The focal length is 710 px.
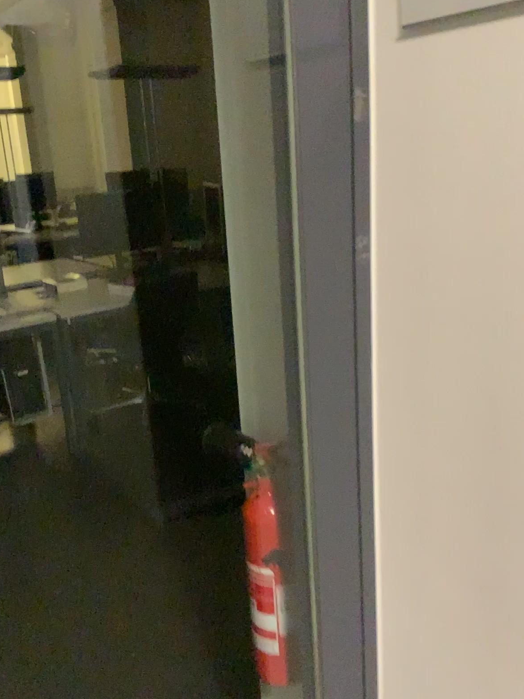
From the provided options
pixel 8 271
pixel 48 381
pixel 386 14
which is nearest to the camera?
pixel 386 14

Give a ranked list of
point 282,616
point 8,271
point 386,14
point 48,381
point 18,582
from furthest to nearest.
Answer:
point 8,271 → point 48,381 → point 18,582 → point 282,616 → point 386,14

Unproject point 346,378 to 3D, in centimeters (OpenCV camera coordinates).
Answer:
(13, 4, 107)

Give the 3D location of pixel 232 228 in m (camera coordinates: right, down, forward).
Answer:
(-0.06, -0.24, 1.41)

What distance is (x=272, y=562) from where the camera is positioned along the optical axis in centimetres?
130

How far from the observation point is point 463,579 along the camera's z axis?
3.42 ft

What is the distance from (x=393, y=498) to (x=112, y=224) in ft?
11.0

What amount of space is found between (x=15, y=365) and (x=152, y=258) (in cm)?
115

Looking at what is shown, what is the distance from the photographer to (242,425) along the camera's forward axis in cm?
144

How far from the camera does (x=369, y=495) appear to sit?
1.12m

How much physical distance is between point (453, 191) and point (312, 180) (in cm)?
19

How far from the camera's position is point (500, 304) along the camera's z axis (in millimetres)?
893

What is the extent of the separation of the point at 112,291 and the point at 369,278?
3.06m

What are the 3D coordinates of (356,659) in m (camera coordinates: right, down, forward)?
(0.16, 0.52, 1.20)

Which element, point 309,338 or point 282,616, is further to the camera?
point 282,616

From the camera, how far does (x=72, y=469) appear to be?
3468mm

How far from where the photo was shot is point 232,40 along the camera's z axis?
1.21 m

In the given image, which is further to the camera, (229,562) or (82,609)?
(229,562)

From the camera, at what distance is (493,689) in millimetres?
1044

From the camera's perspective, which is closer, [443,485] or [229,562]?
[443,485]

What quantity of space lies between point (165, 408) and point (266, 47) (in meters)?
3.21

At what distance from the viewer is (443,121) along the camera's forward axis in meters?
0.90

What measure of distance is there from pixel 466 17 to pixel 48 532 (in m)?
2.58
